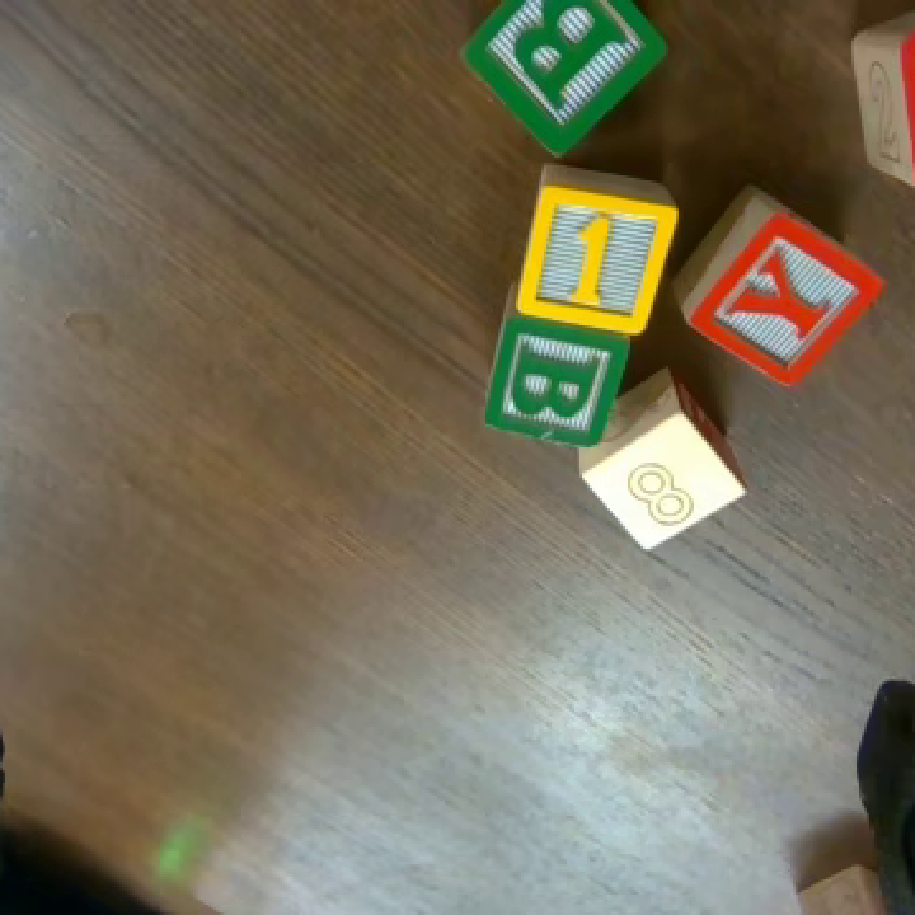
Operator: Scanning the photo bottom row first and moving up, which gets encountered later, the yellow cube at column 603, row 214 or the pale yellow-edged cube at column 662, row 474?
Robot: The yellow cube
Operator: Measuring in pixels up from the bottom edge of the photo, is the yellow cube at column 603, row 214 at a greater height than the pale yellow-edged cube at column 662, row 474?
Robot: Yes
